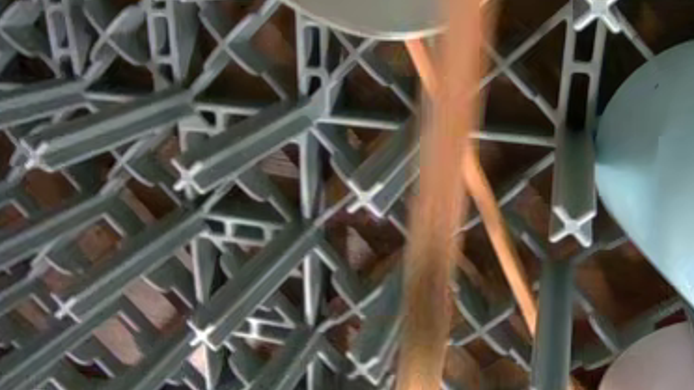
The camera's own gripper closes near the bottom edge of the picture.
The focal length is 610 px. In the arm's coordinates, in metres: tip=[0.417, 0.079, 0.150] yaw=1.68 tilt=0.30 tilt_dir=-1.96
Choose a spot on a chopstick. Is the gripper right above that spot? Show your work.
Chopstick: at (430, 267)
Where the gripper would land: (422, 370)
Error right in the image ≈ 0.001 m
Error up in the image ≈ 0.018 m
Image right, in the arm's axes = (cos(yaw), sin(yaw)) = (cos(1.68), sin(1.68)) = (-0.109, 0.994)
Image up, in the arm's axes = (-sin(yaw), cos(yaw)) = (-0.994, -0.109)
Move = error right * image right + error up * image up = 0.001 * (-0.109, 0.994) + 0.018 * (-0.994, -0.109) = (-0.018, -0.001) m
Target = tip + move = (0.417, 0.079) + (-0.018, -0.001) = (0.399, 0.078) m
Length of the move = sqrt((-0.018)^2 + (-0.001)^2) = 0.018 m
Lined up (within 0.02 m)? 0.018 < 0.02, so yes
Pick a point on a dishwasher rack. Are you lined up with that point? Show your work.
Dishwasher rack: at (103, 118)
Where the gripper would land: (422, 370)
Error right in the image ≈ -0.133 m
Error up in the image ≈ 0.016 m
Image right, in the arm's axes = (cos(yaw), sin(yaw)) = (cos(1.68), sin(1.68)) = (-0.109, 0.994)
Image up, in the arm's axes = (-sin(yaw), cos(yaw)) = (-0.994, -0.109)
Move = error right * image right + error up * image up = -0.133 * (-0.109, 0.994) + 0.016 * (-0.994, -0.109) = (-0.001, -0.134) m
Target = tip + move = (0.417, 0.079) + (-0.001, -0.134) = (0.416, -0.055) m
Length of the move = sqrt((-0.001)^2 + (-0.134)^2) = 0.134 m
Lined up (within 0.02 m)? 0.134 >= 0.02, so no
